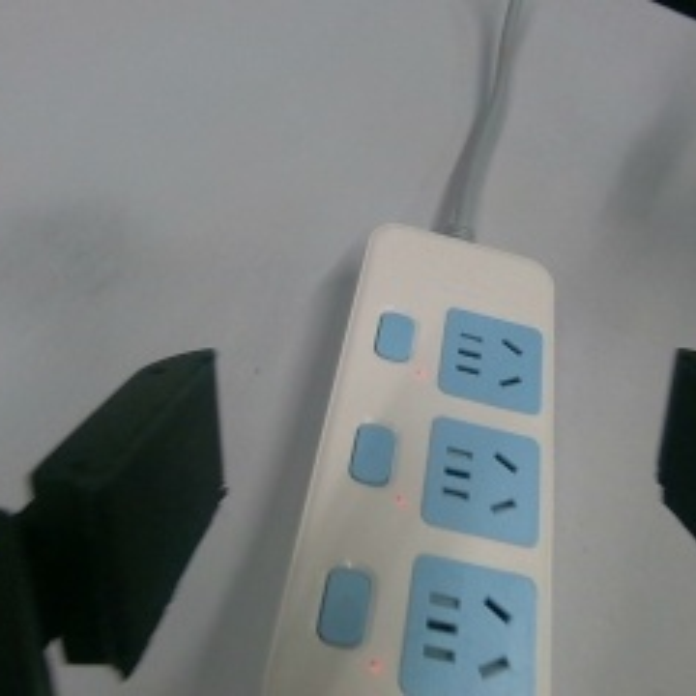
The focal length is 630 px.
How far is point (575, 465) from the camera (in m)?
0.225
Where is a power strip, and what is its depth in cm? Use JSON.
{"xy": [419, 595], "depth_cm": 16.3}
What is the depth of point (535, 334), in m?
0.215
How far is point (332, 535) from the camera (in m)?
0.168
